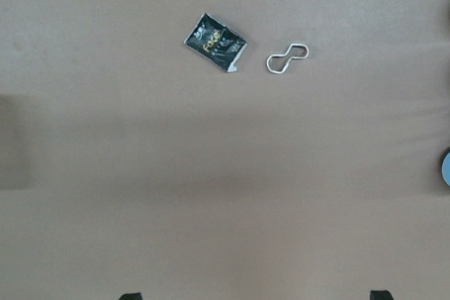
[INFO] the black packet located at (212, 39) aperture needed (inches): 2.0
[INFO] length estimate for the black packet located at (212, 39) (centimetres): 7.7
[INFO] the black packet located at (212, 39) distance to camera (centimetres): 55.8
